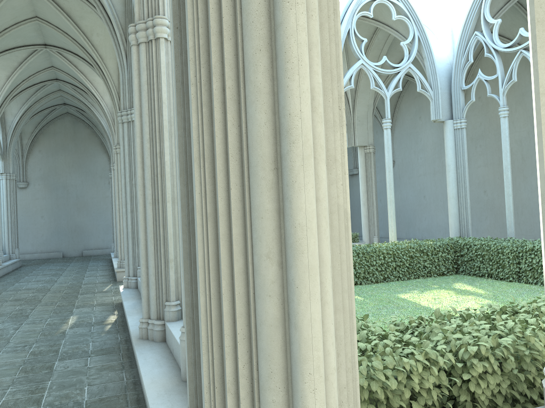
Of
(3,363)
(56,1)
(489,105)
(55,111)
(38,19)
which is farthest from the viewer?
(55,111)

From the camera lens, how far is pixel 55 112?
78.3 feet

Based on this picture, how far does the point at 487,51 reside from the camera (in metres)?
11.8

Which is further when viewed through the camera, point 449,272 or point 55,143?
point 55,143

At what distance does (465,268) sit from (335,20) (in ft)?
34.1

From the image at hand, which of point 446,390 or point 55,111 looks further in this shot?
point 55,111

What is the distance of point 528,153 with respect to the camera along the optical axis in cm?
1561

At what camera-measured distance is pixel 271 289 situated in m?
1.79

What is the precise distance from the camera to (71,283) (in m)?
13.9

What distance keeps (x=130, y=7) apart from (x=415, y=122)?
14.8 metres

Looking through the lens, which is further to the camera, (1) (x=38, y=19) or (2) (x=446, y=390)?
(1) (x=38, y=19)

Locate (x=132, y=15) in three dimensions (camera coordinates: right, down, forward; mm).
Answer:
(-2797, -3778, 9450)

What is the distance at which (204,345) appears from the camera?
6.24ft

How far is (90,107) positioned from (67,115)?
5.65 m

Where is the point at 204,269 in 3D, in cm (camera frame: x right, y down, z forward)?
(-28, 26, 191)

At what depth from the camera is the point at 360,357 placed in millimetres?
2666

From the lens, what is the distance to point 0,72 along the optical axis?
16374 millimetres

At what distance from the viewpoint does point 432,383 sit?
282 centimetres

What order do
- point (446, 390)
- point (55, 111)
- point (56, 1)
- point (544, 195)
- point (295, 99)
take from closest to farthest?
point (295, 99), point (544, 195), point (446, 390), point (56, 1), point (55, 111)

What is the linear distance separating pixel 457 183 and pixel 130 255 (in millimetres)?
8613

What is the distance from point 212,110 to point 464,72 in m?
12.3

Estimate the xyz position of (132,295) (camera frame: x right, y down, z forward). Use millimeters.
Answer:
(-2594, 1705, 8764)

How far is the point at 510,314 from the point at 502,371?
61cm
